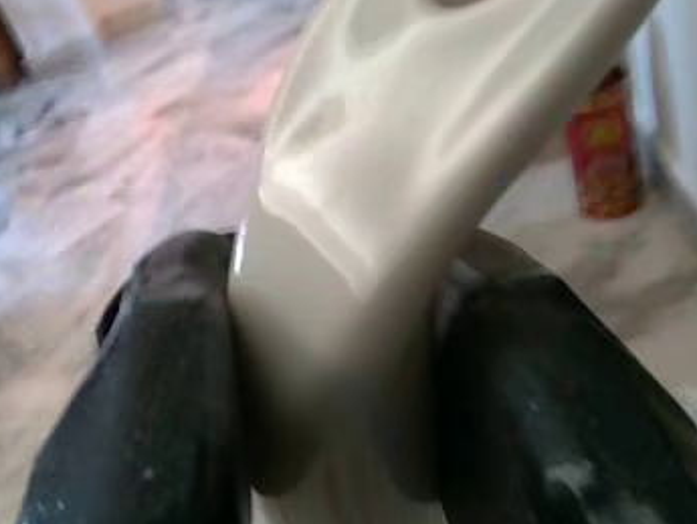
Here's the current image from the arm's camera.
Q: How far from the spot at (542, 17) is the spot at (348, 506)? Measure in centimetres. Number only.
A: 4.8
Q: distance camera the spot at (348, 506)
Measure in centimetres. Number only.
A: 8.1
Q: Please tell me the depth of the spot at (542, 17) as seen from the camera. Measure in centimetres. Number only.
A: 6.7
